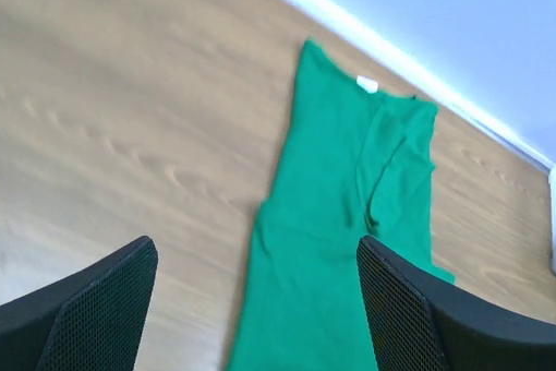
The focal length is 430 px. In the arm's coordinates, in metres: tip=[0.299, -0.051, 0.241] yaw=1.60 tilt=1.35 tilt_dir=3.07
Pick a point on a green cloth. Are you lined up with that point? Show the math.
Green cloth: at (352, 178)
Where the gripper would land, going straight down: (142, 328)
Offset right in the picture ≈ 0.215 m
Offset up in the picture ≈ 0.180 m
Picture right, in the arm's axes = (cos(yaw), sin(yaw)) = (cos(1.60), sin(1.60)) = (-0.029, 1.000)
Picture up, in the arm's axes = (-sin(yaw), cos(yaw)) = (-1.000, -0.029)
Move = offset right × picture right + offset up × picture up = 0.215 × (-0.029, 1.000) + 0.180 × (-1.000, -0.029) = (-0.186, 0.210) m
Goal = tip + move = (0.299, -0.051) + (-0.186, 0.210) = (0.113, 0.159) m
Length of the move = √((-0.186)² + 0.210²) = 0.281 m
Lined up (within 0.02 m)? 0.281 ≥ 0.02, so no
